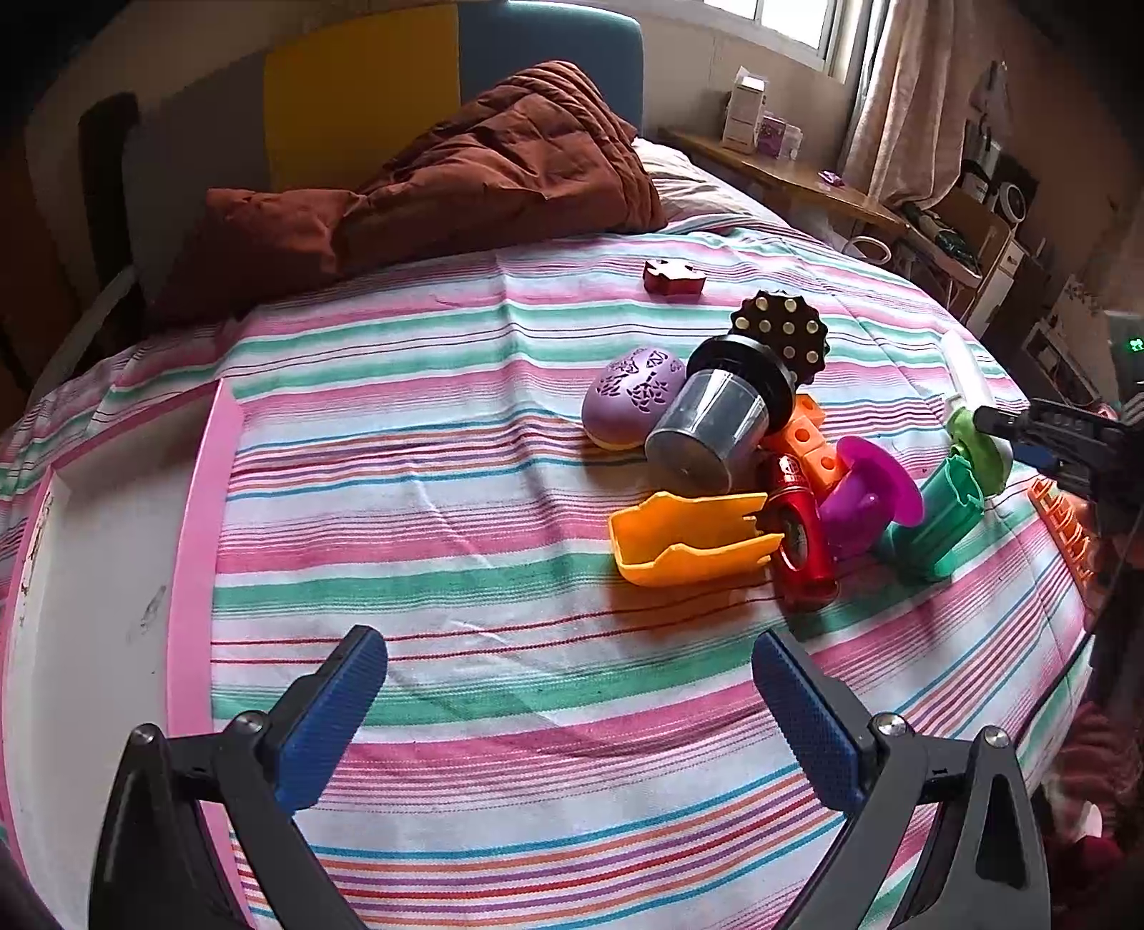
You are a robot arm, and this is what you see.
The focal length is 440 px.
Input: For the magenta funnel and the red block located at [673, 276] to be equally far from the camera by moving only the magenta funnel, should the magenta funnel go toward the camera or away from the camera? Format: JSON
Output: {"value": "away from the camera"}
Input: Would cropping away the right half of the photo leave the teal cup located at [930, 526] in it? Format: JSON
Output: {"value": "no"}
Input: Moving at the same steady speed straight from the camera, which could the gripper reach last, the red block located at [673, 276] or the teal cup located at [930, 526]? Format: JSON
Output: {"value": "the red block"}
Input: To carry something from the teal cup located at [930, 526] over to the red block located at [673, 276], which direction in the camera image does the arm travel, right or left? Format: JSON
Output: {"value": "left"}
Input: After spinning the image a full circle, would the magenta funnel lie right or left of centre? Format: JSON
Output: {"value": "right"}
